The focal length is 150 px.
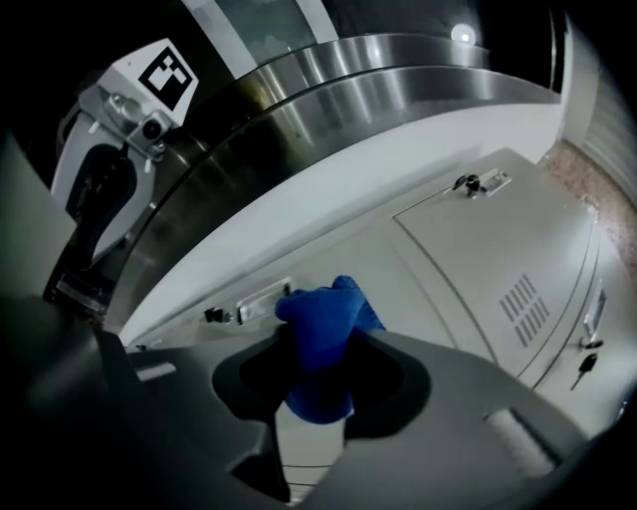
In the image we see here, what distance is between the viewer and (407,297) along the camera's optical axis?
146 mm

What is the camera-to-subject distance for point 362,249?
0.652 ft

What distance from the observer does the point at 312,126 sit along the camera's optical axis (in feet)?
0.43

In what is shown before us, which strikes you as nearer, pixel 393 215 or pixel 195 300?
pixel 393 215

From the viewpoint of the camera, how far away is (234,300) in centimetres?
23.7

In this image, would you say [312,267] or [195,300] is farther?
[195,300]

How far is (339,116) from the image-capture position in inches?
5.09

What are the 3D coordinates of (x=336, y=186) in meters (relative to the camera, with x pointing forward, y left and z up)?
(0.242, -0.030, 0.111)

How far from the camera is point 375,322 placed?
0.350 feet

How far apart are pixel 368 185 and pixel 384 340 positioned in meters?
0.25

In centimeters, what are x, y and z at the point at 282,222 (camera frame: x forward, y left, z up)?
(25.8, 6.5, 5.3)

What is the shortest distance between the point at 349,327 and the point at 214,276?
318mm

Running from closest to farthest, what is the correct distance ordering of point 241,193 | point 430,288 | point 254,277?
point 430,288, point 241,193, point 254,277

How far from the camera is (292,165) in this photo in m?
0.16

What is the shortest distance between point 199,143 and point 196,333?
1.058ft

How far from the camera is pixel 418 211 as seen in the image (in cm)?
19.5

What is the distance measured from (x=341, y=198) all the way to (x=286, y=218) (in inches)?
4.13
